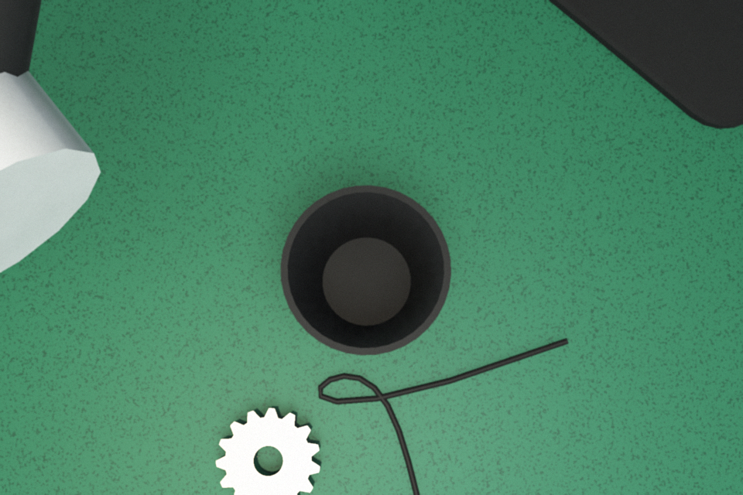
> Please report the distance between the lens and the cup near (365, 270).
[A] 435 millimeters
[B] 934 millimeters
[A]
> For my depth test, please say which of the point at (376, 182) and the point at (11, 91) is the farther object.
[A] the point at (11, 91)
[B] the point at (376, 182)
[B]
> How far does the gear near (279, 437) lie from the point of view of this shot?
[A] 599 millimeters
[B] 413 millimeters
[B]
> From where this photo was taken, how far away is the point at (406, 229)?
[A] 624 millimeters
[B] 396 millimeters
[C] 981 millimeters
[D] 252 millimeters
[B]
